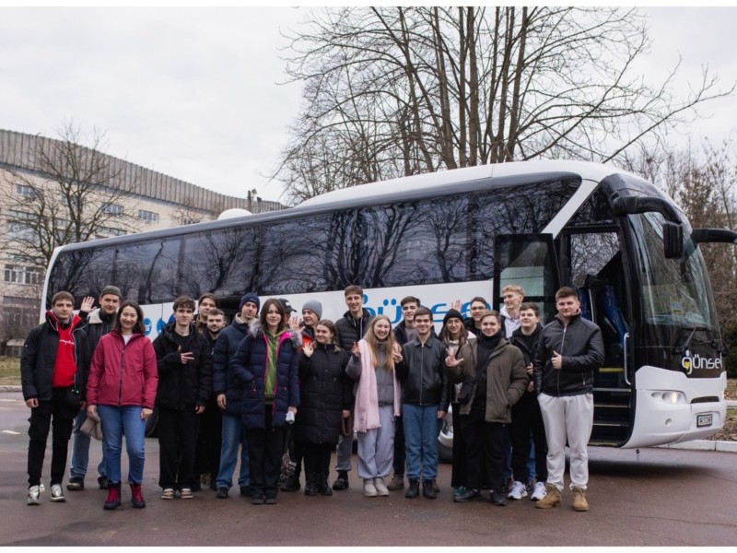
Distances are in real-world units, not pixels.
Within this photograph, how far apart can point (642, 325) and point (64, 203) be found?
30.1 meters

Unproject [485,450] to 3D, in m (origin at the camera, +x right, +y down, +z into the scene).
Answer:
(1.07, 1.58, 7.56)

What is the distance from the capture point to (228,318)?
1269 centimetres

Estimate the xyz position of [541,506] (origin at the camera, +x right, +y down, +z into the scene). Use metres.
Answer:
(1.49, 1.99, 7.17)

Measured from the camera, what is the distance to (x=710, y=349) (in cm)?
952

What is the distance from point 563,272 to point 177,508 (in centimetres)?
494

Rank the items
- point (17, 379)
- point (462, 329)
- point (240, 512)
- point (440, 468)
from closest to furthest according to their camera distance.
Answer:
point (240, 512) < point (462, 329) < point (440, 468) < point (17, 379)

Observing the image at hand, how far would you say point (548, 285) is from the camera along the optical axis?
939 cm

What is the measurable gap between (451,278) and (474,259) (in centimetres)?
38

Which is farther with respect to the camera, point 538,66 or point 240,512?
point 538,66

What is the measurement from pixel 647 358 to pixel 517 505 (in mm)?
2593

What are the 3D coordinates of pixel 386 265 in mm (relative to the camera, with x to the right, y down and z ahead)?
(237, -140, 10953)

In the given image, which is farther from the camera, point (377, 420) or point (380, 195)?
point (380, 195)

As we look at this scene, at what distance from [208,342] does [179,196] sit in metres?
67.3

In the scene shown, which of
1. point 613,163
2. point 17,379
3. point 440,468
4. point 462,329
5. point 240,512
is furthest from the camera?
point 17,379

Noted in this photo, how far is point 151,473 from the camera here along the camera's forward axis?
908 centimetres

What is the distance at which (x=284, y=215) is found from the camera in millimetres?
12383

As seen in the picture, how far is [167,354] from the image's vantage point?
301 inches

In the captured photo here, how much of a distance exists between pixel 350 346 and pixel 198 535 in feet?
10.6

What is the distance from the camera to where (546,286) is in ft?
30.8

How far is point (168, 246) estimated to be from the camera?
13.9 meters

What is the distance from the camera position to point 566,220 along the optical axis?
952 centimetres

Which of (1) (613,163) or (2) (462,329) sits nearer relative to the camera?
(2) (462,329)
